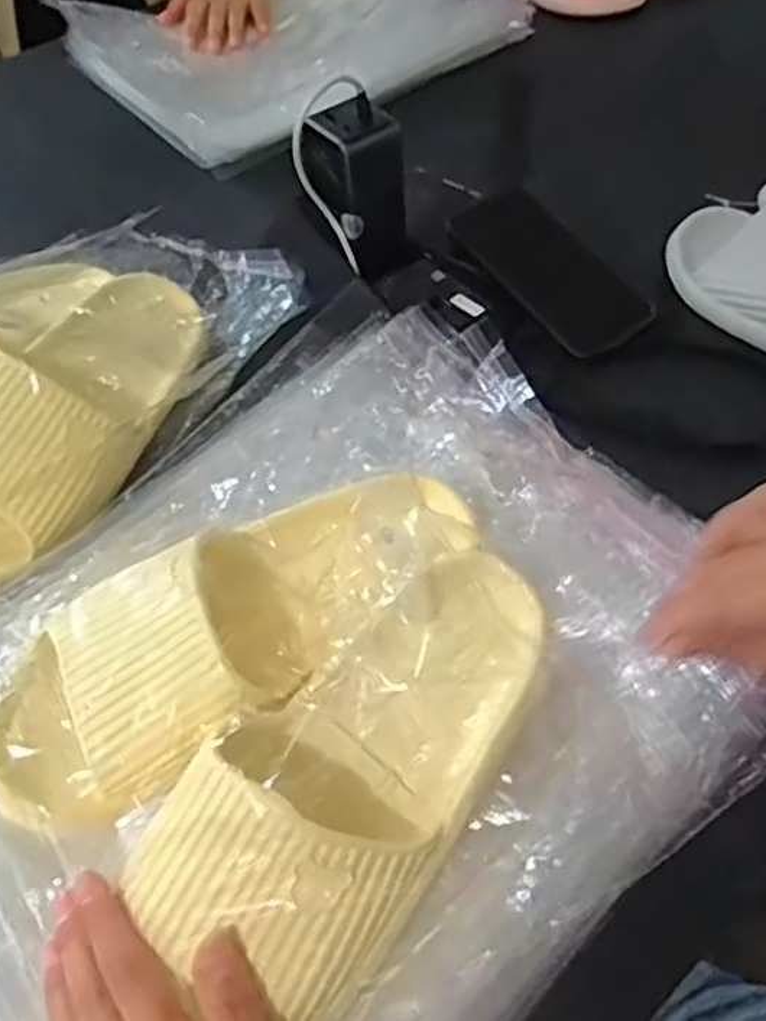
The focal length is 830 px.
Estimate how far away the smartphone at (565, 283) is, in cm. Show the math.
Edges: (478, 200), (624, 344)
True size parallel to the image plane: about 14.6 cm
Size in the image = sqrt((624 - 478)^2 + (344 - 200)^2) = 205 px
Depth = focal length * true size / size in the image = 830 * 14.6 / 205 = 59.1 cm
